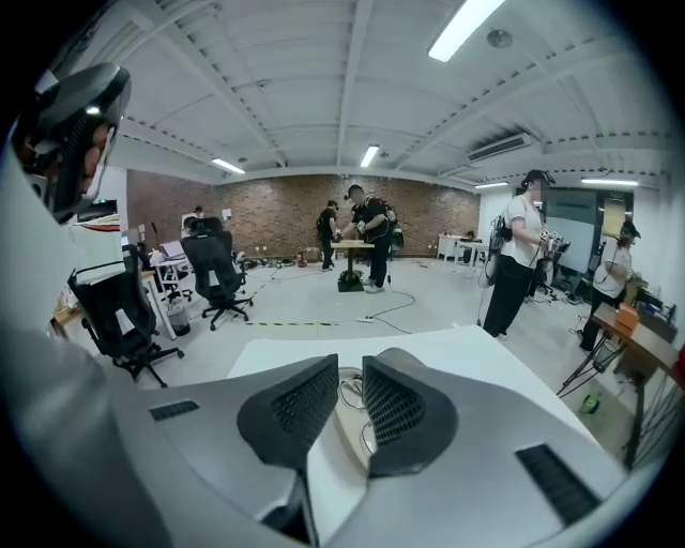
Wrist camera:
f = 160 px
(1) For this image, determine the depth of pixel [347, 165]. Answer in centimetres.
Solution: 392.3 centimetres.
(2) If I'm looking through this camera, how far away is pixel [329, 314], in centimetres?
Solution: 187.1 centimetres.
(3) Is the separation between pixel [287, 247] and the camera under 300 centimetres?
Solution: No.
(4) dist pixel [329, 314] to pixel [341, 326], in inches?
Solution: 11.7 inches.
